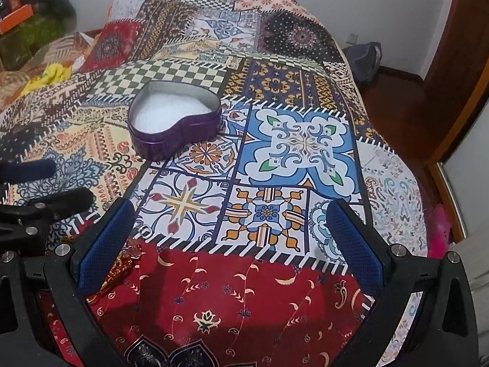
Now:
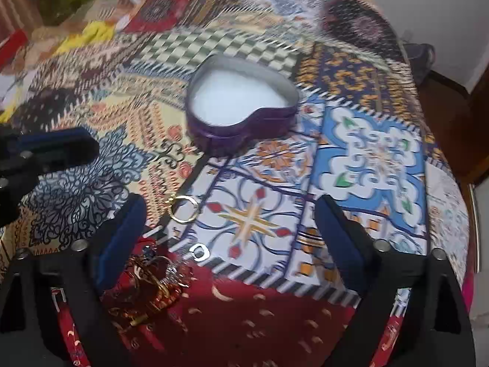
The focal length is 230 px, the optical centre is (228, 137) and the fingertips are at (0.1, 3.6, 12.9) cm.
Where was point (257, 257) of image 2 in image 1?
[191, 230]
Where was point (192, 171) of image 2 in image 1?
[138, 173]
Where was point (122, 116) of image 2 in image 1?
[82, 140]
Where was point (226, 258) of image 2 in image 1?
[166, 233]
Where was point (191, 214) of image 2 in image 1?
[137, 204]
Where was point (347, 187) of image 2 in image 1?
[270, 170]
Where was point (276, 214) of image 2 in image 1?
[206, 197]
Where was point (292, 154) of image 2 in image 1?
[220, 151]
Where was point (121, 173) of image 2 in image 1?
[83, 182]
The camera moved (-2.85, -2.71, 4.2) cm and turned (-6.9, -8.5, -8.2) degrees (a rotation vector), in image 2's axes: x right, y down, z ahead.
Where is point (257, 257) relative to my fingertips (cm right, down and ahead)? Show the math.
In image 1: (191, 230)
Lens distortion: too large to triangulate
Estimated depth ≈ 12.4 cm
Right of the camera ≈ 1.8 cm
Down from the camera ≈ 7.3 cm
From the fingertips = (right, down, depth) - fingertips = (1.8, 7.3, 12.4) - (0.1, 3.6, 12.9) = (1.7, 3.7, -0.5) cm
Would closing now pinch that exact spot? no
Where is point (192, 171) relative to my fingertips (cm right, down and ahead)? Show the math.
In image 1: (138, 173)
Lens distortion: small
Without the rotation = (138, 173) rotated by (6.9, 8.5, 8.2) degrees = (174, 134)
Parallax in y = 134 - 171 = -37 px
Pixels from centre = 134 - 137 = -3 px
Depth = (focal length × move down - pixels from centre × move ahead) / parallax = (230 × (-2.71) - (-3) × 4.2) / (-37) = (-623.3 - (-12.6)) / (-37) = -610.7 / (-37) = 16.5 cm
Right of the camera = (x - centre x) × depth / focal length = (192 - 228) × 16.5 / 230 = -2.6 cm
Down from the camera = (y - centre y) × depth / focal length = (171 - 137) × 16.5 / 230 = 2.4 cm
From the fingertips = (right, down, depth) - fingertips = (-2.6, 2.4, 16.5) - (0.1, 3.6, 12.9) = (-2.7, -1.2, 3.6) cm
Would closing now pinch that exact spot? no
